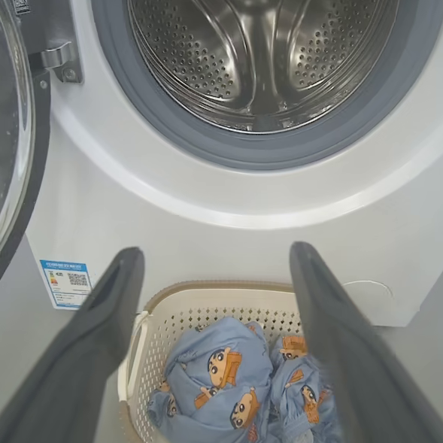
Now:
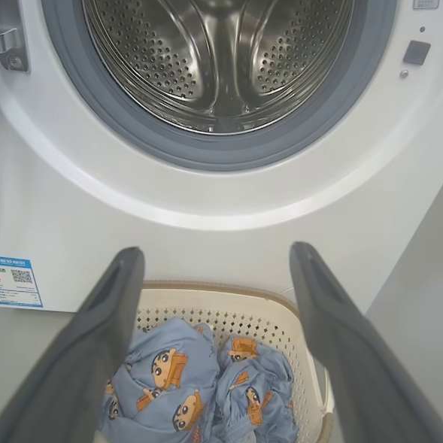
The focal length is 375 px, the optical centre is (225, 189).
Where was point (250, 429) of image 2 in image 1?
[308, 427]
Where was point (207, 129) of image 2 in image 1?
[247, 128]
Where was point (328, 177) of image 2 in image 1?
[378, 171]
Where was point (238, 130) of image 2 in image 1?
[279, 127]
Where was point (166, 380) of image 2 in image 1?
[222, 379]
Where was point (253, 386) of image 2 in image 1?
[308, 385]
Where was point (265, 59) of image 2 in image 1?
[302, 53]
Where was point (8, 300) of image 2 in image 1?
[65, 302]
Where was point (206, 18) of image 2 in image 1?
[242, 17]
